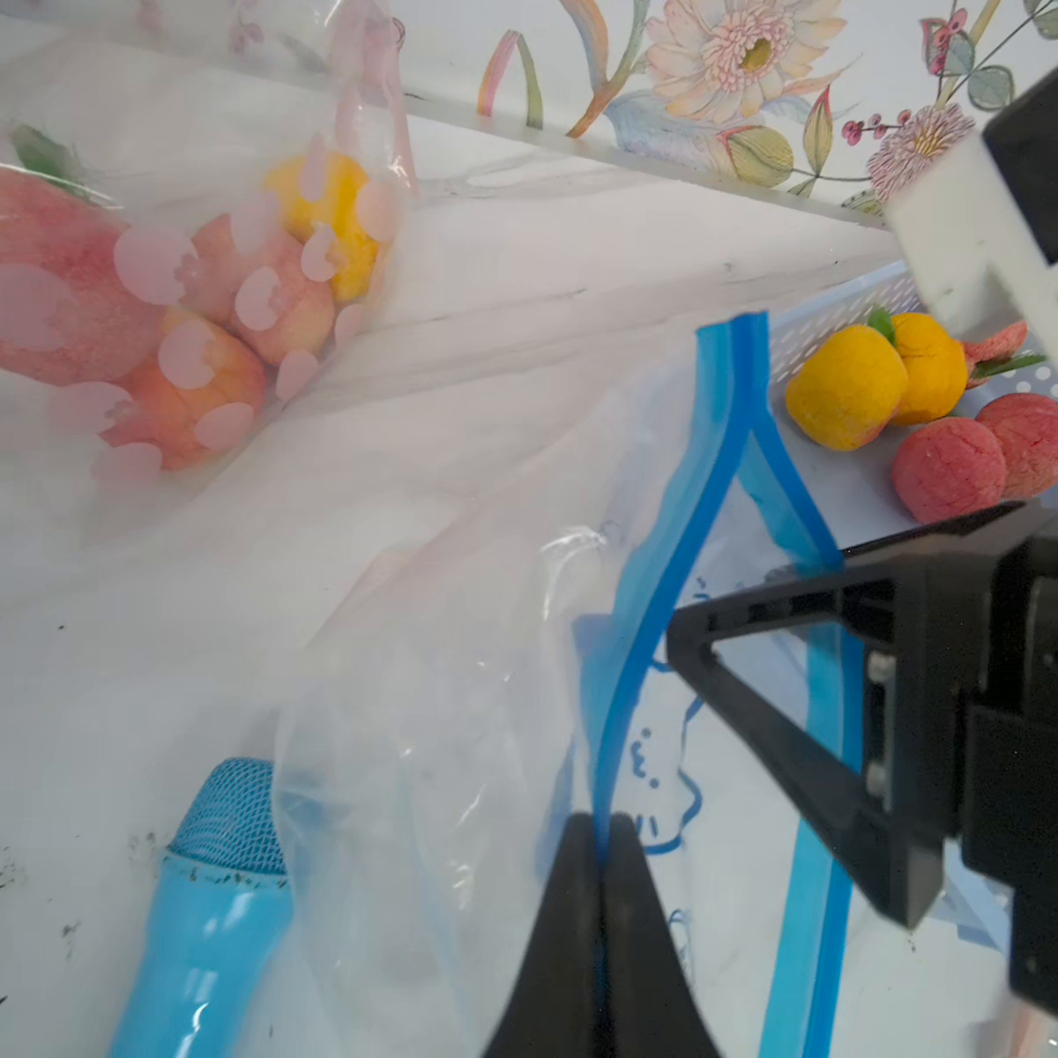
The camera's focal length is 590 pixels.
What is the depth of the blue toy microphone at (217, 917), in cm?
17.0
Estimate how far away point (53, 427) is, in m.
0.204
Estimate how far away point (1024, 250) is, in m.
0.100
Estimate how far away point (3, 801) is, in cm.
21.3
